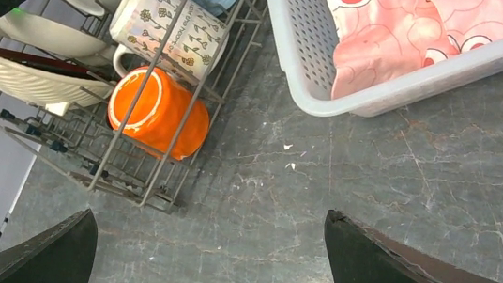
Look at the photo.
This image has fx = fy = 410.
Is the orange mug at (x=164, y=99) within reach for the gripper fingertips if they can only go 0.6 m in a straight line?
Answer:
yes
Does steering the gripper right carry it away from the patterned mug at (x=150, y=2)?
Answer:
yes
Relative to the photo, should the orange mug at (x=164, y=99) be pushed down or up so it arrives at the patterned mug at (x=150, y=2)?
Answer:
up
